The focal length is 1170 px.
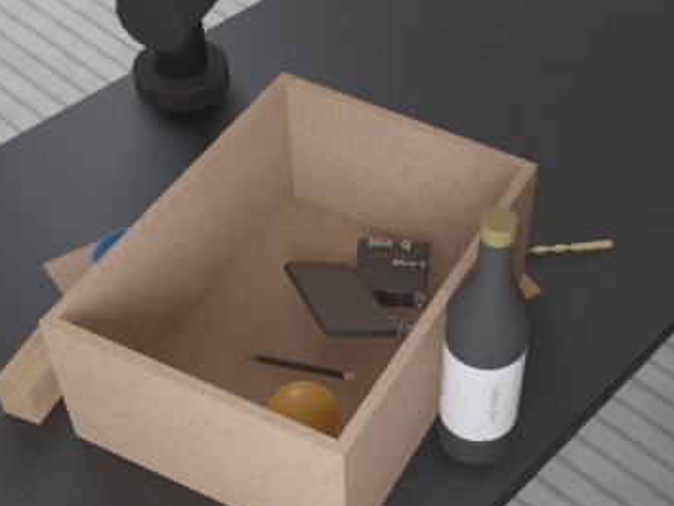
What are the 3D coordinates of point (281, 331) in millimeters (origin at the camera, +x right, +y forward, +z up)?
(-58, 1259, -83)

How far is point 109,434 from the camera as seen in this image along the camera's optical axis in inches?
44.90

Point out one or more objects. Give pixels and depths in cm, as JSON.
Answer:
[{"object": "phone", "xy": [340, 300], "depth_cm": 121.1}, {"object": "bottle", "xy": [485, 348], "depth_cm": 101.0}]

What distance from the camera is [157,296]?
1200mm

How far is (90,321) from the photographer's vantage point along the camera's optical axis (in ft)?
3.63

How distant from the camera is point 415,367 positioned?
104.6 cm

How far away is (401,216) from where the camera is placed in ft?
4.36

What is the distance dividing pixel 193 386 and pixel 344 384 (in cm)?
24.2

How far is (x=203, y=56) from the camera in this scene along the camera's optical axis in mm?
1503

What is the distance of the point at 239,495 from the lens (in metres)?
1.09

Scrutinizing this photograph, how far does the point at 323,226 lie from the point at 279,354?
7.56 inches

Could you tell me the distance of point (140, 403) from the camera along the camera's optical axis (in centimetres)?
106.5

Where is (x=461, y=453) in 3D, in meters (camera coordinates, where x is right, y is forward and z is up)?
(0.120, 1.135, -0.196)

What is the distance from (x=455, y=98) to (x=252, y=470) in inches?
26.10
